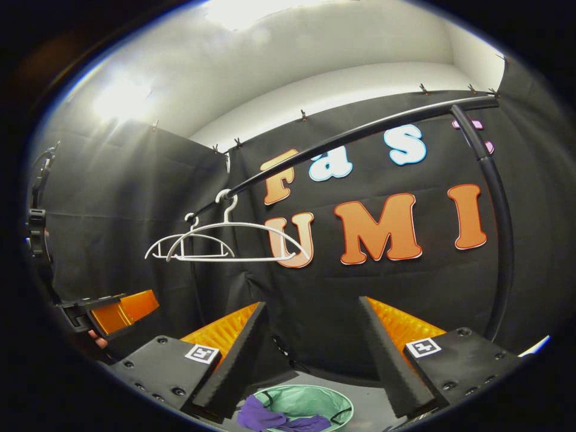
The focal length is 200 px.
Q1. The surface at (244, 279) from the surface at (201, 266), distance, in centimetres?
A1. Going straight from the surface at (244, 279) to the surface at (201, 266) covers 36.0 centimetres.

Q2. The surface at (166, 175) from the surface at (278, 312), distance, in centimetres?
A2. Going straight from the surface at (166, 175) to the surface at (278, 312) covers 125.1 centimetres.

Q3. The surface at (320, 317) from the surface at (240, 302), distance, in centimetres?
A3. Going straight from the surface at (320, 317) to the surface at (240, 302) covers 57.9 centimetres.

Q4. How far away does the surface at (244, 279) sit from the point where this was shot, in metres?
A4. The surface at (244, 279) has a depth from the camera of 1.317 metres.

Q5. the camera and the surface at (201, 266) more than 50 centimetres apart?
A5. Yes.

